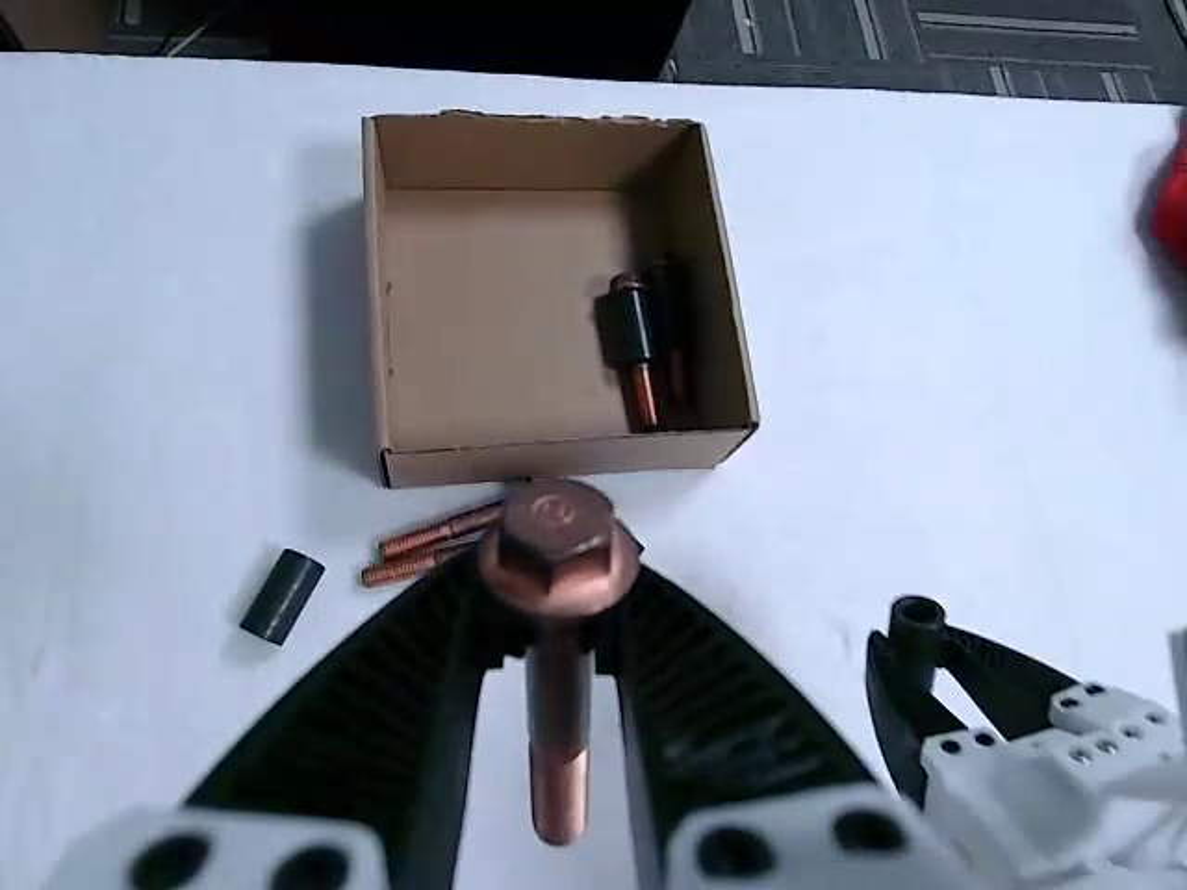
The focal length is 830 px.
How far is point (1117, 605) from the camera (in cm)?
39.8
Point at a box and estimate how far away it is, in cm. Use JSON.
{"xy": [559, 280], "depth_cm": 41.2}
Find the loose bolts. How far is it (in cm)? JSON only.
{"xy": [420, 540], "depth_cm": 35.3}
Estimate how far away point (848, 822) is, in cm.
7.8
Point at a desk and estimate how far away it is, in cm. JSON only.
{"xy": [965, 373], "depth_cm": 43.5}
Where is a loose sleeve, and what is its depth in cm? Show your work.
Location: (284, 597)
Endpoints: (262, 585), (302, 608)
Size in pixels = sqrt((302 - 262)^2 + (608 - 585)^2) = 46 px
Physical size ≈ 1.9 cm
Distance from the camera = focal length * physical size / size in pixels = 830 * 1.9 / 46 = 34.3 cm
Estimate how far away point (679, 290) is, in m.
0.412
